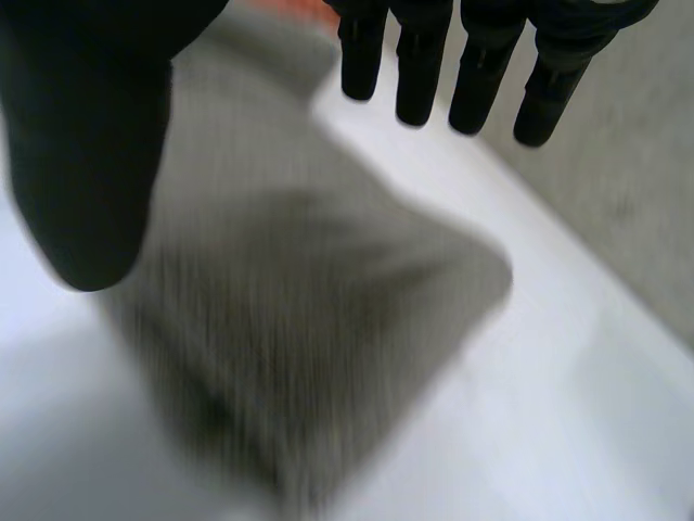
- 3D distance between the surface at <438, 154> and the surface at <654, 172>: 32.7 cm
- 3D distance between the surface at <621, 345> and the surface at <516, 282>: 15.4 cm
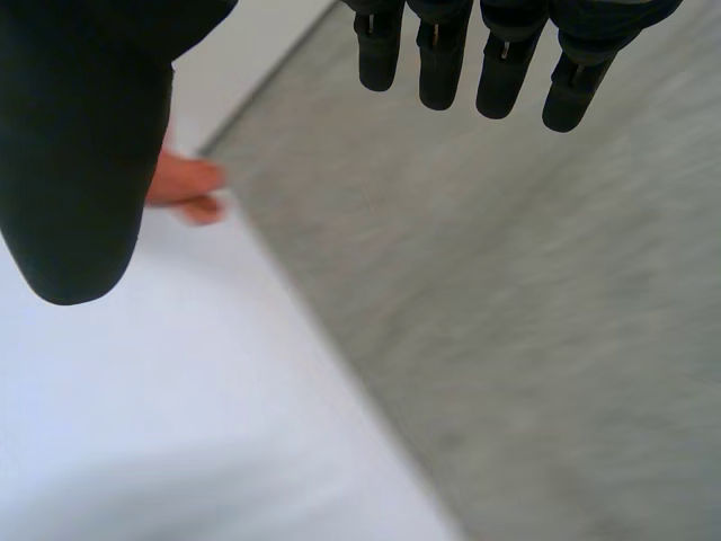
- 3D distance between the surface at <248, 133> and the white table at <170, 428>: 67.8 cm
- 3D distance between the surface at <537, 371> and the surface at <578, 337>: 6.8 cm
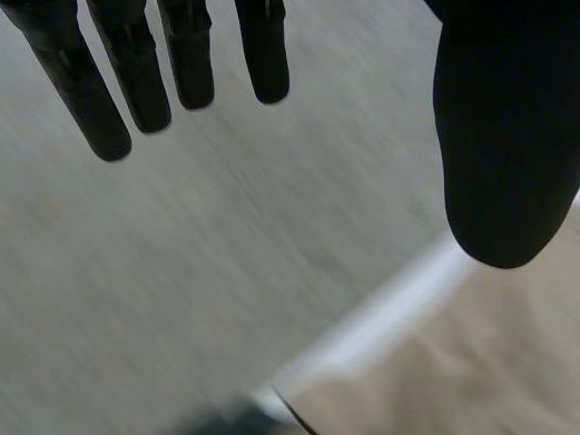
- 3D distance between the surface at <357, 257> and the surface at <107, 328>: 39.2 cm
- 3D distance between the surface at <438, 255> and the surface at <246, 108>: 37.4 cm
